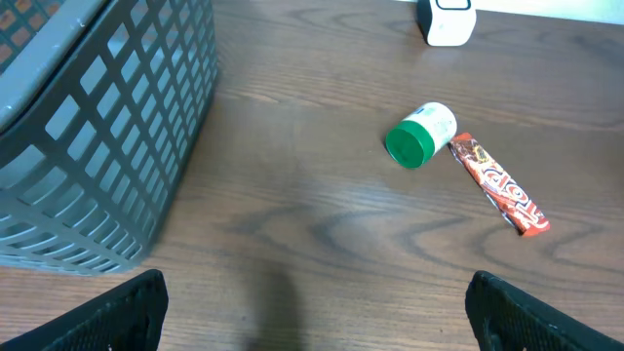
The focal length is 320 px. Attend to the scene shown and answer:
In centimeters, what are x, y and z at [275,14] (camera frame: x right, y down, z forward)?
(-7.8, -33.0, 63.8)

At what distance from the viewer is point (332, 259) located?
392mm

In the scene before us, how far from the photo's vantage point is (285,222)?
411 millimetres

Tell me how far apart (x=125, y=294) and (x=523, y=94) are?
2.243ft

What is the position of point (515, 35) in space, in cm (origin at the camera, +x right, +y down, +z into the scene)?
(43.3, -30.3, 67.3)

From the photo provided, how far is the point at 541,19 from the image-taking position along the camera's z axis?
71.6 cm

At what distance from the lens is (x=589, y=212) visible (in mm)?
459

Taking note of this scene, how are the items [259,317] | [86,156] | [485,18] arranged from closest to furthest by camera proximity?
[86,156] → [259,317] → [485,18]

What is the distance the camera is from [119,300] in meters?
0.079

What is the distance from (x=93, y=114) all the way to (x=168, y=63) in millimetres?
122

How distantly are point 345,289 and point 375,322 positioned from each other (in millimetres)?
49

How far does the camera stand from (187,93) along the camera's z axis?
0.372 metres

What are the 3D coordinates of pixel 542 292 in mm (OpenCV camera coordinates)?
(287, 145, 393)

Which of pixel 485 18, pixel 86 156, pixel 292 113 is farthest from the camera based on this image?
pixel 485 18

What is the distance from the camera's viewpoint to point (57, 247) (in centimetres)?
23.3

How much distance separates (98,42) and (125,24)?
41 millimetres

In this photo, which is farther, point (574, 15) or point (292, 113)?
point (574, 15)

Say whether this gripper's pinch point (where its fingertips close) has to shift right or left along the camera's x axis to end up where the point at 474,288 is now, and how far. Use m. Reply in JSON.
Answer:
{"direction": "right", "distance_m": 0.047}

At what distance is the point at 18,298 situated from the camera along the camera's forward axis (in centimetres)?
33.9

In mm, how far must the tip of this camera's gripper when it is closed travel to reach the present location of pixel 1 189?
170

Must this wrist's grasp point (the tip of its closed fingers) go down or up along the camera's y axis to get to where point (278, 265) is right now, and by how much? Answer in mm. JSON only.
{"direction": "down", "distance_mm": 74}

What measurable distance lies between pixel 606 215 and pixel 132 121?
0.619 meters

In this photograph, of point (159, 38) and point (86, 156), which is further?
point (159, 38)

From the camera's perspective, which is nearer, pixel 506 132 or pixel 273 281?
pixel 273 281

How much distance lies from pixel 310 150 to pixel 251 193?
110 millimetres

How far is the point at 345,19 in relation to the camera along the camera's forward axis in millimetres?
648

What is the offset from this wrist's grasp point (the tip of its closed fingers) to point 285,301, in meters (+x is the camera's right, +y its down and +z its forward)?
(-0.032, 0.110, 0.267)
